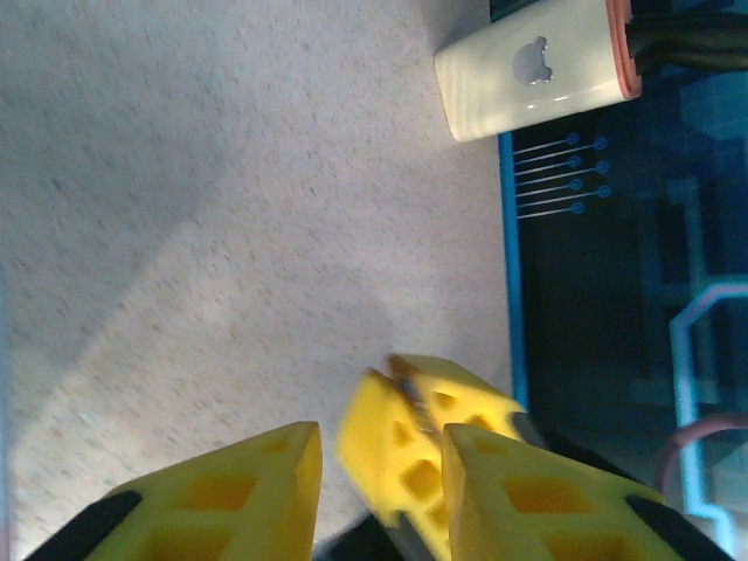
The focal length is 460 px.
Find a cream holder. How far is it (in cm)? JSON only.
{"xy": [532, 70], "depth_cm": 50.3}
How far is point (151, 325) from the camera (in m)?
0.276
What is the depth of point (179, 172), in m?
0.298
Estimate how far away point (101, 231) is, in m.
0.259
